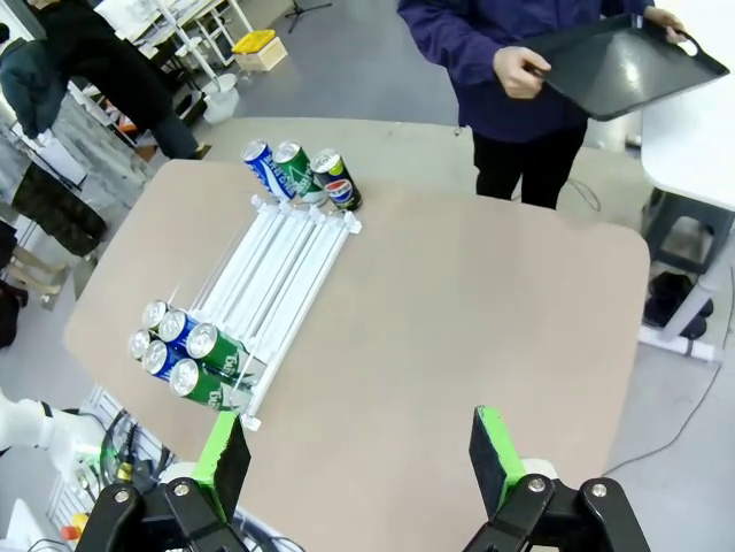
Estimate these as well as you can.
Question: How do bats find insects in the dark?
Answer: Many bats use echolocation, making calls and listening for the echoes.

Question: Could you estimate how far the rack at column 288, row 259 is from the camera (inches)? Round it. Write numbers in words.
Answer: twenty-nine inches

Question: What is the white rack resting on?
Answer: The white rack is on the beige table.

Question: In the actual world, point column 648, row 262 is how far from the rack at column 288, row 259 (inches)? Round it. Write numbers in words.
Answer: twenty-three inches

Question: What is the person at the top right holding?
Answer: A black tray

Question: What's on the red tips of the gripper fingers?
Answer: The tips are green, not red, and nothing is on them.

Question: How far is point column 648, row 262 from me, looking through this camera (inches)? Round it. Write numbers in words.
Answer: twenty inches

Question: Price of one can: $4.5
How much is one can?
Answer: $4.5

